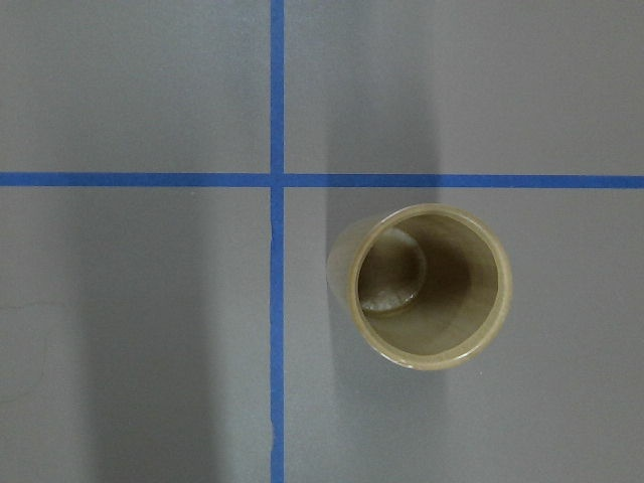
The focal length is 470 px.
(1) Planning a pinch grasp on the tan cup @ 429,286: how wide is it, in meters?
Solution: Somewhere near 0.083 meters.
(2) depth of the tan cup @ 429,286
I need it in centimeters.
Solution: The camera is 33.6 centimeters from the tan cup @ 429,286.
